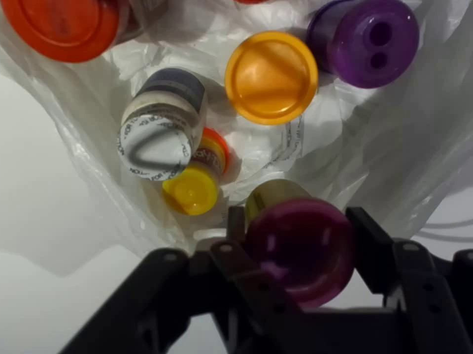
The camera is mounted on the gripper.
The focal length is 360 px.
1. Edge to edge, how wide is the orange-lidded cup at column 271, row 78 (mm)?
51 mm
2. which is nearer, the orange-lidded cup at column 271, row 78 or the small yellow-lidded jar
The orange-lidded cup
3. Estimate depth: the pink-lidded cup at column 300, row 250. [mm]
154 mm
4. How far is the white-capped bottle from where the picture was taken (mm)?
188 mm
